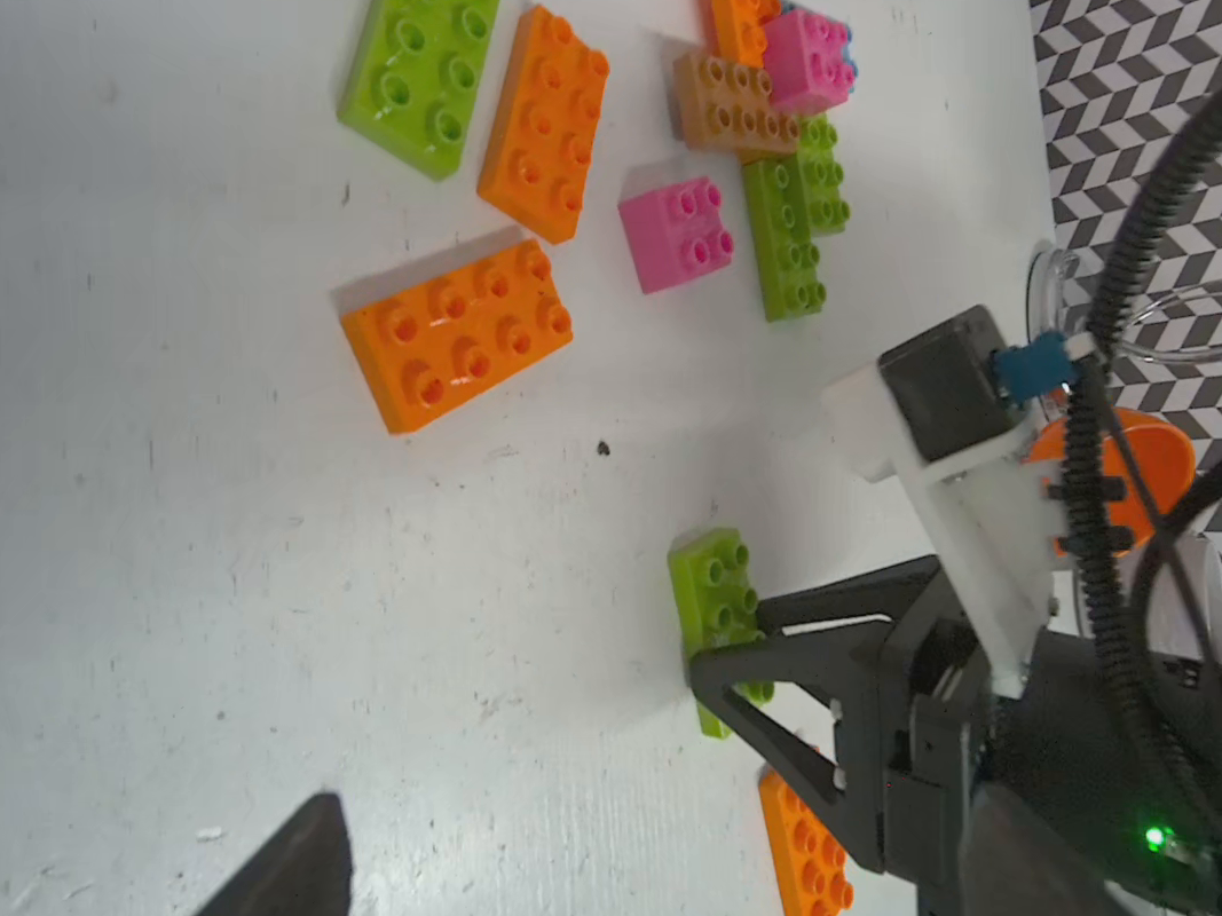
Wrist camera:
Reading this photo left to right like a line of text, which comes first, the lime green blade brick at (428, 28) or the pink square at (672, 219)?

The lime green blade brick.

In which direction, rightward or leftward from the camera, would a sideways sweep of the lime green blade brick at (428, 28) bring it into contact with the pink square?

Rightward.

Calling sorted(objects, key=lambda o: o.y) on pixel coordinates with y pointing down, which is first, the lime green blade brick at (428, 28) or the pink square?

The lime green blade brick.

